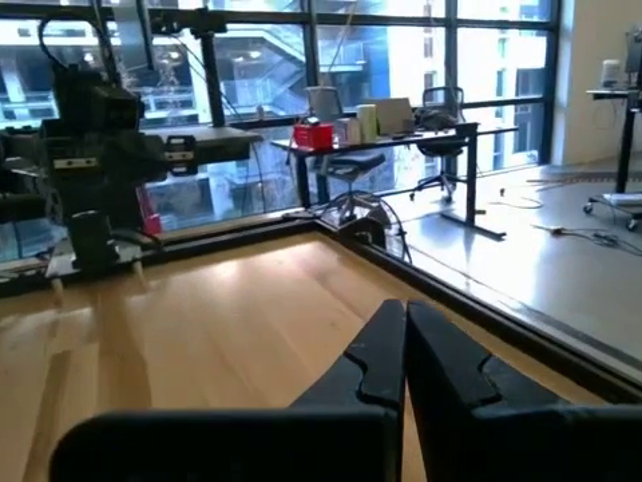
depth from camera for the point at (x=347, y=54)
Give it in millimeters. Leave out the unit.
3788
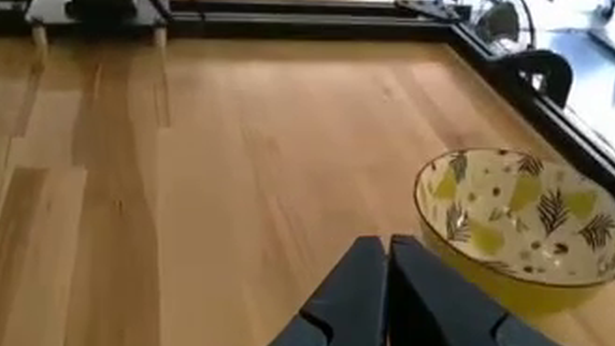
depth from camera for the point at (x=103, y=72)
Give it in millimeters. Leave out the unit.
524
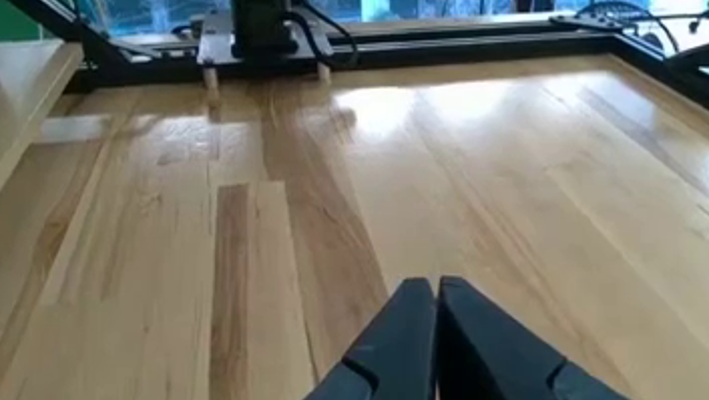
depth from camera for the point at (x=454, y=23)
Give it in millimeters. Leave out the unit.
753
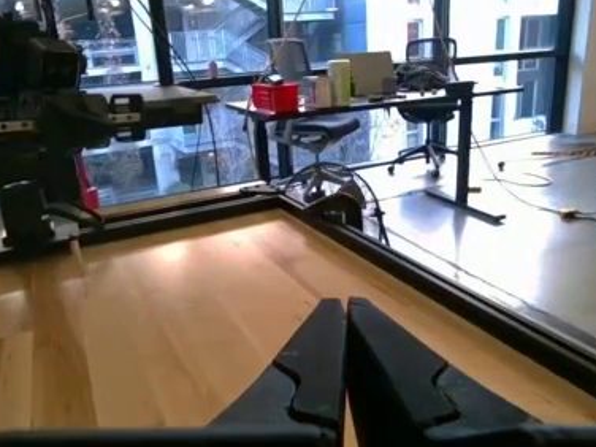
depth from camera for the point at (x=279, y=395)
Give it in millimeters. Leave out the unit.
65
